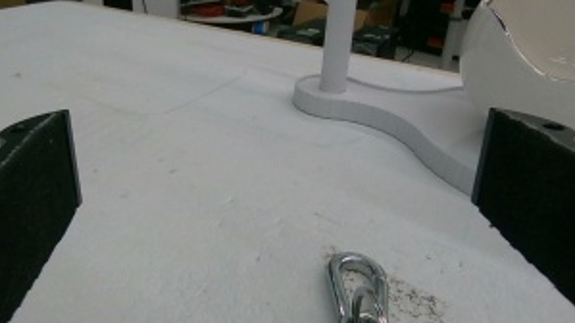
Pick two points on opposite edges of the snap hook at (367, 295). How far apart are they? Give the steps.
Actual size ≈ 2.1 cm
Opposite edges: (334, 298), (387, 294)
Size in the image = sqrt((387 - 334)^2 + (298 - 294)^2) = 53 px
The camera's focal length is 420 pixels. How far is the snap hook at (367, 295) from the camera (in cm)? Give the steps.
Depth = focal length * actual size / size in the image = 420 * 2.1 / 53 = 16.6 cm
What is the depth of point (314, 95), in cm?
31.2
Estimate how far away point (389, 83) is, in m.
0.37
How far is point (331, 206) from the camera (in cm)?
21.5
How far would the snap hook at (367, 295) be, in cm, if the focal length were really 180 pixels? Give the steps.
Depth = focal length * actual size / size in the image = 180 * 2.1 / 53 = 7.1 cm
